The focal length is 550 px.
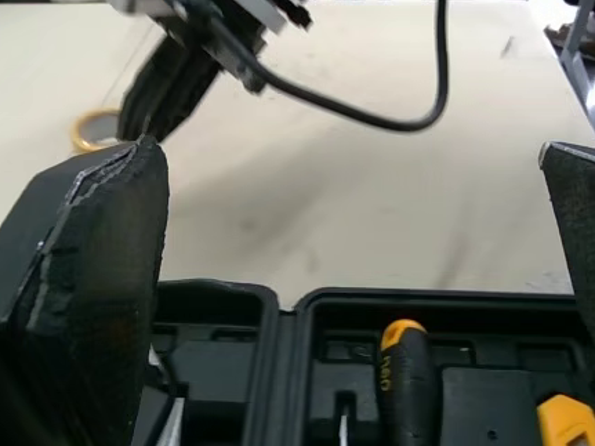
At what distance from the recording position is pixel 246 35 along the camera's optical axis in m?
0.290

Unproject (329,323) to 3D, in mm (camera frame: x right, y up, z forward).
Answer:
(17, -52, 284)

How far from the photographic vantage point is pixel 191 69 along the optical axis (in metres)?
0.295

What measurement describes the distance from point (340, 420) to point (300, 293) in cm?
9.8

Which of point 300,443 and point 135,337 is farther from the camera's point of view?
point 300,443

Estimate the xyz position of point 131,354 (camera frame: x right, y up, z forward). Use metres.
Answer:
(-0.023, -0.018, 0.077)

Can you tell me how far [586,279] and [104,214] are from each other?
7.1 centimetres

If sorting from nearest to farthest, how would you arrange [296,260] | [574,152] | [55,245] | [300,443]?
[55,245] → [574,152] → [300,443] → [296,260]

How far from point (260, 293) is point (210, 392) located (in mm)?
57

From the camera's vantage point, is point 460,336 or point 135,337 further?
point 460,336

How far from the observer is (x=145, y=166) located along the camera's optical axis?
0.086 metres

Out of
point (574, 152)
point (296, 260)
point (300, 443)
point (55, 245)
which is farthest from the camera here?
point (296, 260)

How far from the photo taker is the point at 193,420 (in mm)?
250

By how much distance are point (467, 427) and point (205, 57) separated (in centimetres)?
22.1

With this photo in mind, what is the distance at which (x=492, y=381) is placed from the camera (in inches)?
9.62

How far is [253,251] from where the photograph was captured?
36.0cm

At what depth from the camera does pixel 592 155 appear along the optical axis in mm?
83

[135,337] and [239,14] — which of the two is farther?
[239,14]

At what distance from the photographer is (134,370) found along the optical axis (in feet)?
0.255

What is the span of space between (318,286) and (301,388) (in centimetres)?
8.8

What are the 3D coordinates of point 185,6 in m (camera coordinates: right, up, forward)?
(-0.050, 0.096, 0.240)

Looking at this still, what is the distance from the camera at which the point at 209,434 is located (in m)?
0.251

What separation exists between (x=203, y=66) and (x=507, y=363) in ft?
0.716
